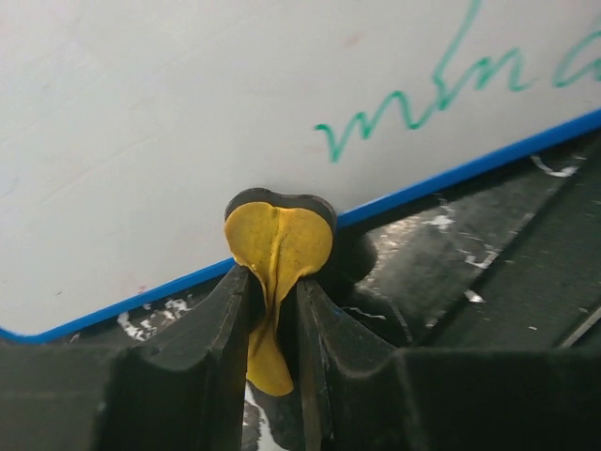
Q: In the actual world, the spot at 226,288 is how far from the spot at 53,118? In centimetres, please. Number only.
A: 8.5
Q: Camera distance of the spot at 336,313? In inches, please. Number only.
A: 4.0
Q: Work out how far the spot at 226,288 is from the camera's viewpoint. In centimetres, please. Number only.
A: 11.2
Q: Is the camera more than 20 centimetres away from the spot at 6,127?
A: No.
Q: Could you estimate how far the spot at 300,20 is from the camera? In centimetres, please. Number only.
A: 12.2
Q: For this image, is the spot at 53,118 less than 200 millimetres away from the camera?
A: Yes.
